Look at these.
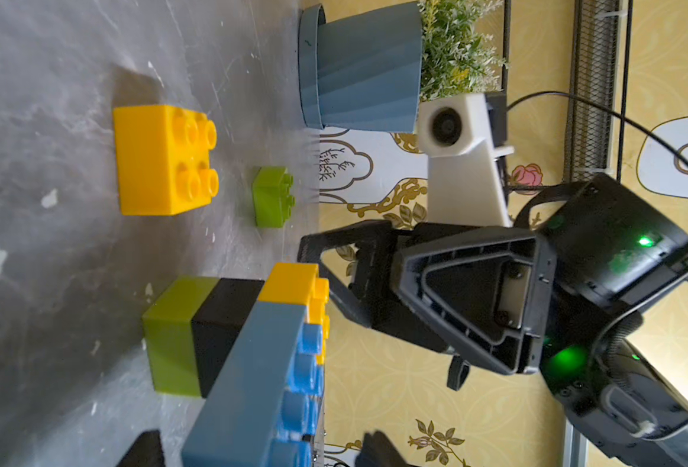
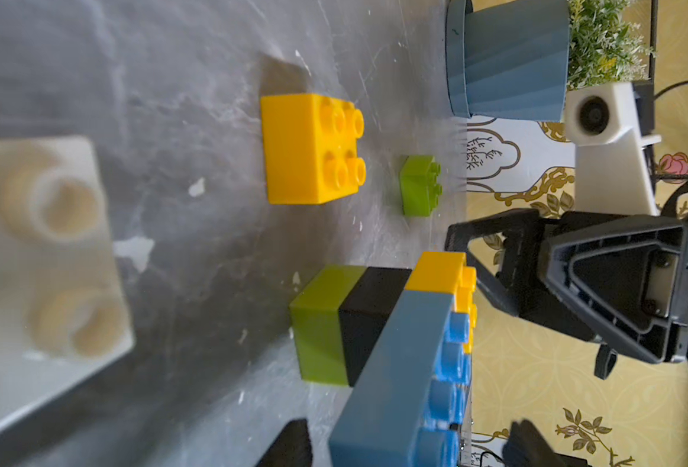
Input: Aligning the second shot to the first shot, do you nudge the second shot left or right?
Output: left
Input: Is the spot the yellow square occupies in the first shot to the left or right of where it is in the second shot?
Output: left
